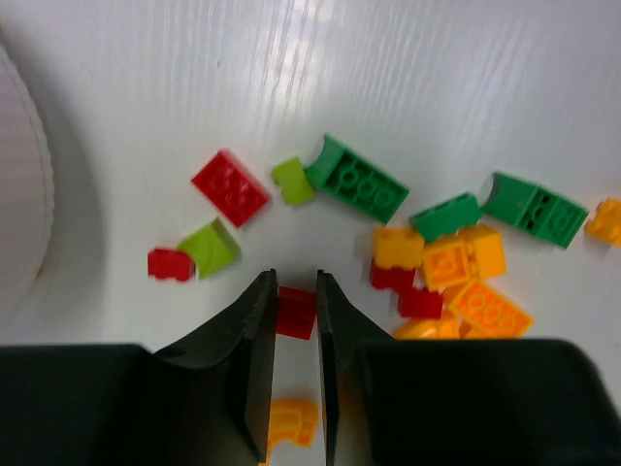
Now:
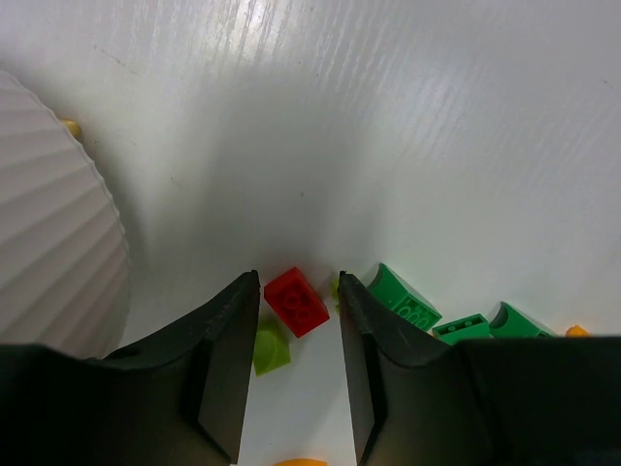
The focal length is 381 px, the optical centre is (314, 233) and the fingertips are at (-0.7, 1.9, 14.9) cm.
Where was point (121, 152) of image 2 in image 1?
[34, 40]
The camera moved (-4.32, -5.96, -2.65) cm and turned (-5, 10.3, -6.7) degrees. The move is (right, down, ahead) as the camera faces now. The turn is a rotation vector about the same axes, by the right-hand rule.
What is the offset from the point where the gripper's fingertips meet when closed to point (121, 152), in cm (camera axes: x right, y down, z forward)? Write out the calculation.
Match in image 1: (34, 40)
Lens distortion: small
Corrected for the turn = (34, 40) rotated by (5, -10.3, 6.7) degrees = (-77, -87)
Disparity in y = -87 - 152 = -239 px
Pixels from centre = -87 - 233 = -320 px
Depth = (focal length × move down - pixels from centre × move ahead) / disparity = (381 × (-5.96) - (-320) × (-2.65)) / (-239) = (-2270.76 - 848) / (-239) = -3118.76 / (-239) = 13.0 cm
Right of the camera = (x - centre x) × depth / focal length = (121 - 314) × 13.0 / 381 = -6.6 cm
Down from the camera = (y - centre y) × depth / focal length = (152 - 233) × 13.0 / 381 = -2.8 cm
From the fingertips = (right, down, depth) - fingertips = (-6.6, -2.8, 13.0) - (-0.7, 1.9, 14.9) = (-5.9, -4.7, -1.9) cm
Between the fingers? no
